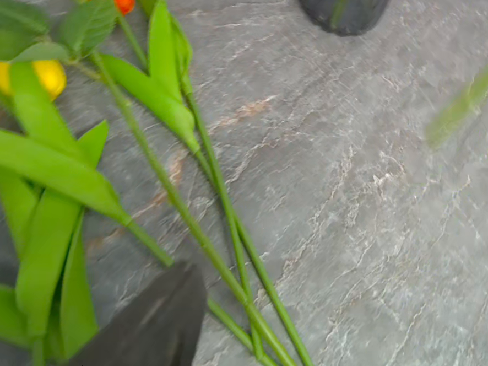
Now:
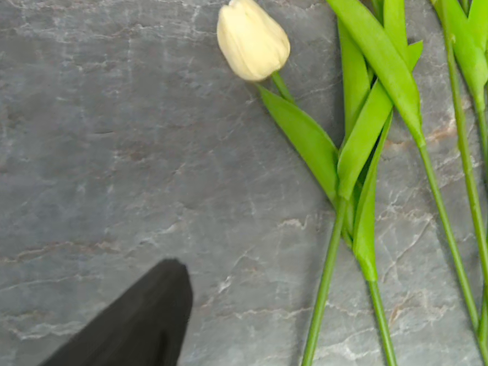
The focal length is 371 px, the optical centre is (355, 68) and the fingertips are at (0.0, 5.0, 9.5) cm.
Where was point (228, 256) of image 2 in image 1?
out of view
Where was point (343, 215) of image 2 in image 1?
[44, 353]
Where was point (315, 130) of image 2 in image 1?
out of view
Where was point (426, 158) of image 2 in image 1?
[140, 233]
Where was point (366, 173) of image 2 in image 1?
[60, 291]
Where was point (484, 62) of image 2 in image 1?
[184, 109]
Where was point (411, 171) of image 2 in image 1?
[136, 252]
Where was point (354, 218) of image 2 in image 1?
[61, 346]
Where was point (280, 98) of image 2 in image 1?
out of view
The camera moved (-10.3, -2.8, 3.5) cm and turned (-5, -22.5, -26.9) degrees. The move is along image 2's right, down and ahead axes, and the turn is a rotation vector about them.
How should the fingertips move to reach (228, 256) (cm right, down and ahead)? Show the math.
Match in image 1: out of view, so can't triangulate
Depth by eye ~ 19.3 cm
Right of the camera ~ -6.6 cm
Down from the camera ~ 9.2 cm
From the fingertips = (right, down, depth) - fingertips = (-6.6, 9.2, 19.3) - (0.0, 5.0, 9.5) = (-6.6, 4.2, 9.8) cm
Would closing now pinch that exact spot? no
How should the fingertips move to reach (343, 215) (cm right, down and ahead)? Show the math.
Match in image 1: (44, 353)
Lens distortion: small
Without the rotation = (44, 353) rotated by (5, 22.5, 26.9) degrees = (183, 153)
Disparity in x = 183 - 343 = -160 px
Pixels from centre = 183 - 355 = -172 px
Depth = (focal length * move right - pixels from centre * move ahead) / disparity = (371 * (-10.3) - (-172) * 3.5) / (-160) = (-3821.3 - (-602)) / (-160) = -3219.3 / (-160) = 20.1 cm
Right of the camera ~ -0.6 cm
Down from the camera ~ 7.5 cm
From the fingertips = (right, down, depth) - fingertips = (-0.6, 7.5, 20.1) - (0.0, 5.0, 9.5) = (-0.6, 2.5, 10.6) cm
Would closing now pinch that exact spot? no
